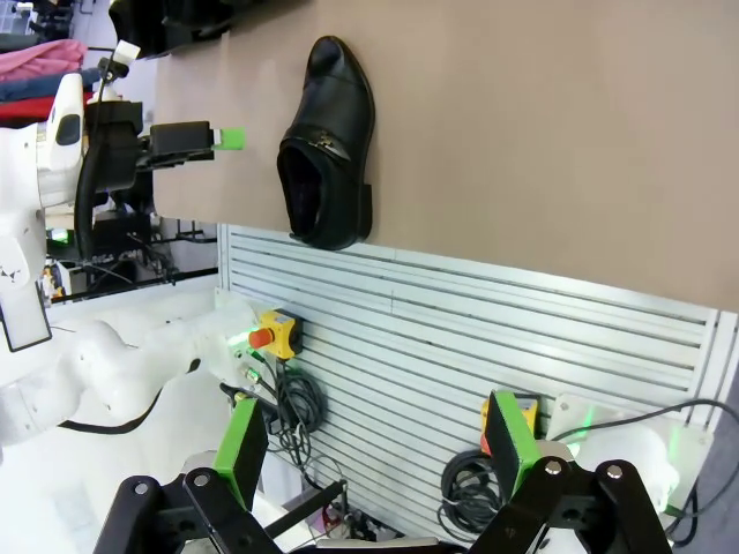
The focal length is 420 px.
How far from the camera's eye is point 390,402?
2.409 feet

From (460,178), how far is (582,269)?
160mm

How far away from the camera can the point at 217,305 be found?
1.015 m

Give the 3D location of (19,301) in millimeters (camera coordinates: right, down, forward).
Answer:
(-857, 39, 771)

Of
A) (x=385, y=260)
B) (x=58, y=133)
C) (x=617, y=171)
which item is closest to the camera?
(x=58, y=133)

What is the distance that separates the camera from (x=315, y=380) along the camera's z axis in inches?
33.50

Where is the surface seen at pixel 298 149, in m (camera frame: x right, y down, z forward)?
(-0.077, -0.151, 0.442)

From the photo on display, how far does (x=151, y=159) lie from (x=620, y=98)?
1.497 feet

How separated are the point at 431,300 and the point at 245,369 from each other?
481 mm

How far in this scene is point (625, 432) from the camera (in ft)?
1.474

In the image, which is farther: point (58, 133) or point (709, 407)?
point (709, 407)

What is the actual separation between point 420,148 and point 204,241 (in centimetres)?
200.0

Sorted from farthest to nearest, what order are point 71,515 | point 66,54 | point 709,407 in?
1. point 66,54
2. point 71,515
3. point 709,407

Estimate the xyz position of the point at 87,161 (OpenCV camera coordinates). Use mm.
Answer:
(-260, -116, 314)

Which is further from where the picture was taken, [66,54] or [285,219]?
[66,54]

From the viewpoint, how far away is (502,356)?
58.4 centimetres

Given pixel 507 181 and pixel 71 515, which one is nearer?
pixel 507 181

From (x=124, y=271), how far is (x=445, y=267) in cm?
329.4

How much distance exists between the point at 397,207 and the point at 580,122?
230mm

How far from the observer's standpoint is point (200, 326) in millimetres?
833

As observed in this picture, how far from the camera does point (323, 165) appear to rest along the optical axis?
0.443 metres

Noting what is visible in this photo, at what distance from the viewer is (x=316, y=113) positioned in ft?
1.474

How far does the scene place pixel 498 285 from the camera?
569 mm
